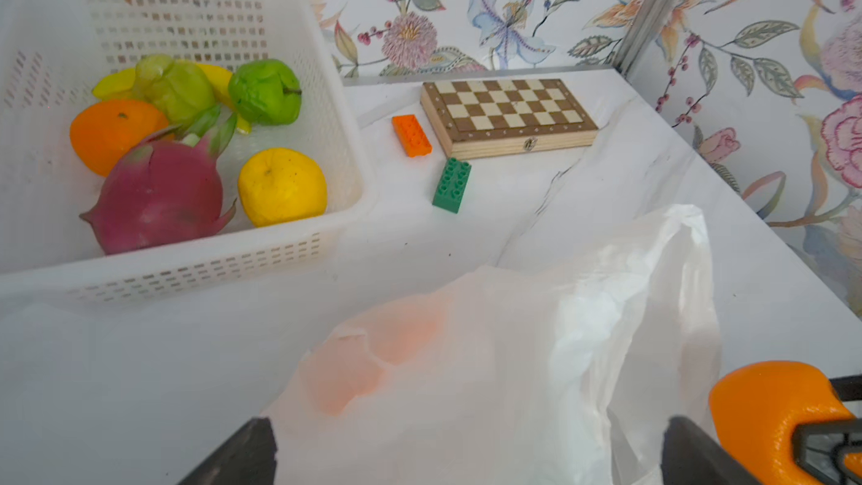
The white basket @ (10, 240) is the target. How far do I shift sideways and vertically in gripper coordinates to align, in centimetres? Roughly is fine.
Go 31 cm left and 5 cm down.
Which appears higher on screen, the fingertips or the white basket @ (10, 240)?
The white basket @ (10, 240) is higher in the image.
